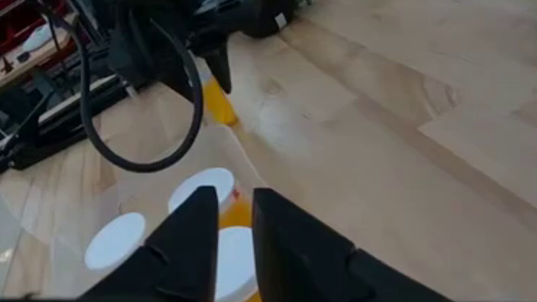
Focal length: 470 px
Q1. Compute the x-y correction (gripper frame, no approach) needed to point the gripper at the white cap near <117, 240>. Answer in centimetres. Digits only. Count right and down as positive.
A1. -6.2, 10.7

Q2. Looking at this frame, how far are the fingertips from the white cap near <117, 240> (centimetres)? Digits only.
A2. 19.8

